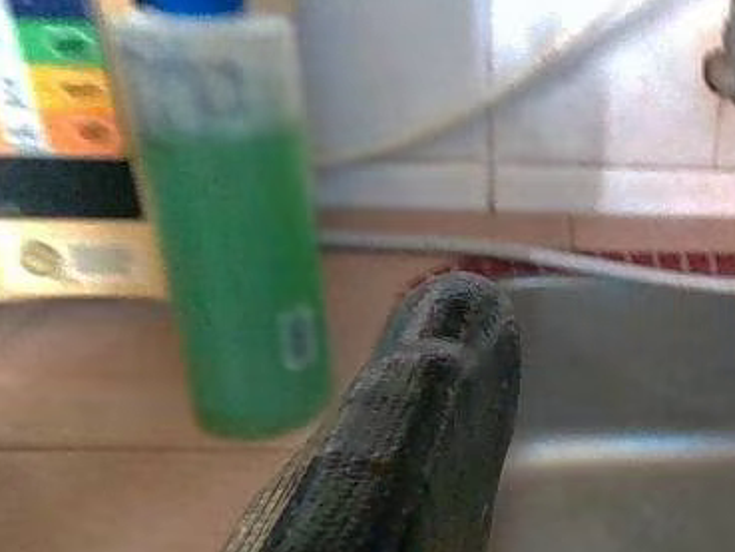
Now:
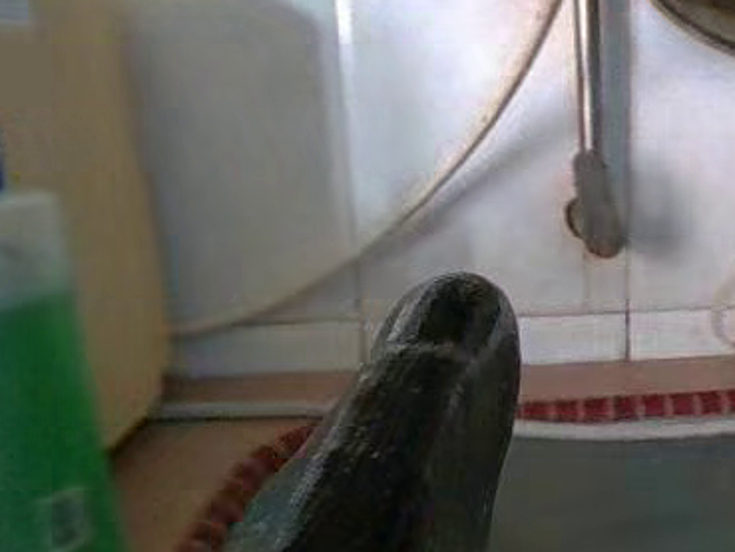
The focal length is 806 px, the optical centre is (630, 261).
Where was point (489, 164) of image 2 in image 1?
[634, 13]
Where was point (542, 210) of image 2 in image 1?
[681, 62]
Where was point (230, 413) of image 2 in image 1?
[379, 245]
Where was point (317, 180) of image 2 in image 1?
[462, 16]
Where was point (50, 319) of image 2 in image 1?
[288, 147]
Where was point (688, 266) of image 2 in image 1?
out of view
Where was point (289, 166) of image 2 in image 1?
out of view
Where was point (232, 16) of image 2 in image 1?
out of view
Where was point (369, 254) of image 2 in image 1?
[507, 95]
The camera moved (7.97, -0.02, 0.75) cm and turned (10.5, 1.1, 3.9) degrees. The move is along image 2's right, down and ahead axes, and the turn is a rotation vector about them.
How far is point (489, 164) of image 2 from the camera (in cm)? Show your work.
In image 1: (634, 13)
Lens distortion: small
With the camera's turn undone = (634, 13) rotated by (-10.5, -1.1, -3.9) degrees = (607, 168)
Disparity in x = 607 - 489 = 118 px
Pixels from centre = 607 - 630 = -23 px
Depth = (focal length * move right - pixels from centre * move ahead) / disparity = (806 * 7.97 - (-23) * 0.75) / 118 = (6423.82 - (-17.25)) / 118 = 6441.07 / 118 = 54.6 cm
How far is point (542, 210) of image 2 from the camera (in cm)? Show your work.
In image 1: (681, 62)
Lens distortion: small
With the camera's turn undone = (681, 62) rotated by (-10.5, -1.1, -3.9) degrees = (656, 211)
Disparity in x = 656 - 542 = 114 px
Pixels from centre = 656 - 630 = 26 px
Depth = (focal length * move right - pixels from centre * move ahead) / disparity = (806 * 7.97 - 26 * 0.75) / 114 = (6423.82 - 19.5) / 114 = 6404.32 / 114 = 56.2 cm
